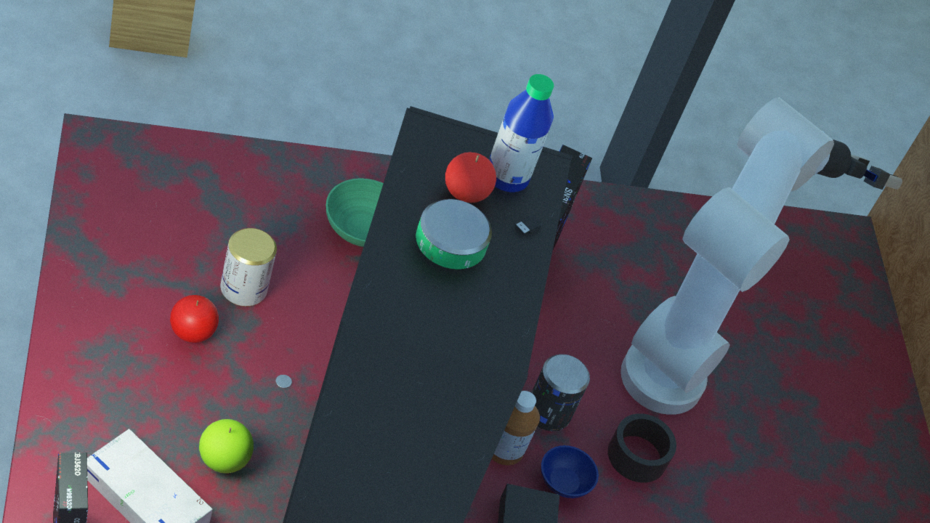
what is distance of the roll of tape near 649,433 to the camera
Answer in m. Roughly is fine. Answer in a sentence. From the lens, the roll of tape near 649,433 is about 2.6 m away.
What's the minimum gripper opening that fits around the roll of tape near 649,433 in m? Roughly is fine. Answer in a sentence. For the roll of tape near 649,433, the width is 0.1 m.
Compared to 0.04 m, is the can near 248,266 wider? Answer yes or no. Yes.
